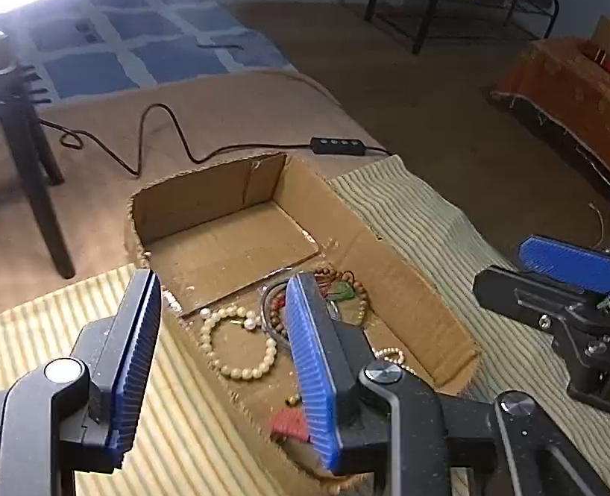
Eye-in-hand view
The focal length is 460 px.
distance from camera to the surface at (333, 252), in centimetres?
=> Roughly 41.8 centimetres.
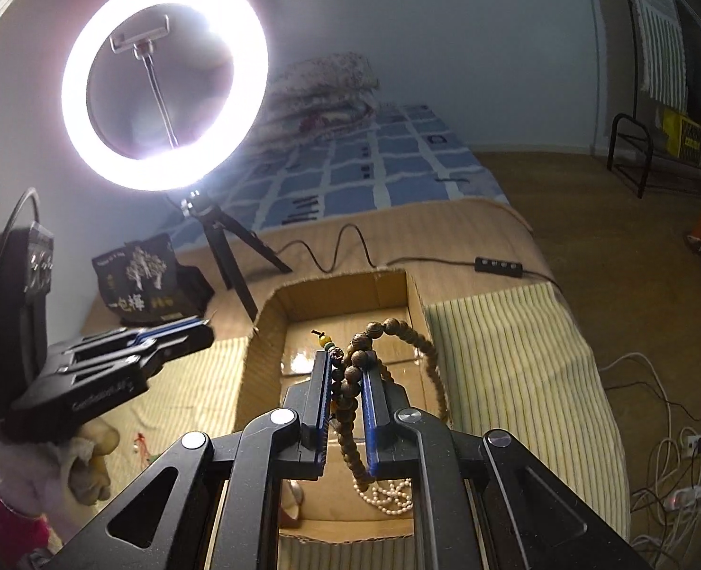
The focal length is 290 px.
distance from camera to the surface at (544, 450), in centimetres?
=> Roughly 19.6 centimetres.
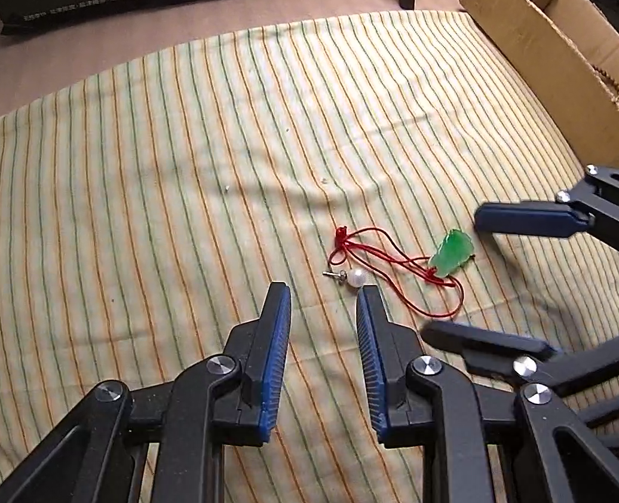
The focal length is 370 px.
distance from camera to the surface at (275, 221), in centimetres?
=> Roughly 16.6 centimetres.
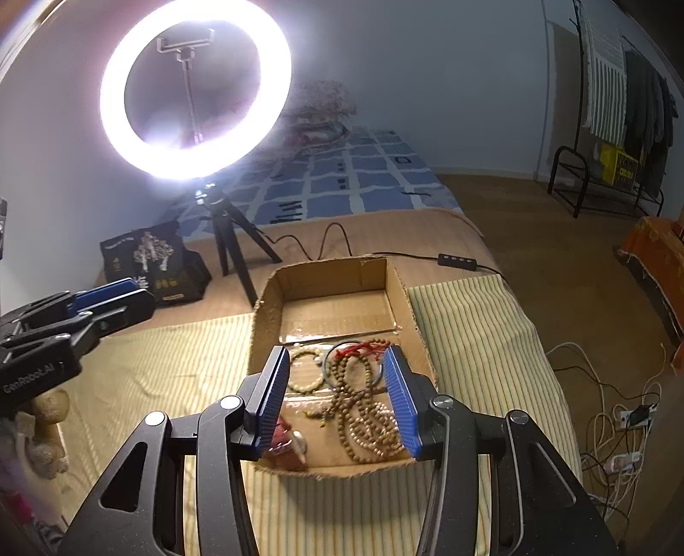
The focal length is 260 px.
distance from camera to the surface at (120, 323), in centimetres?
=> Roughly 10.9 centimetres.
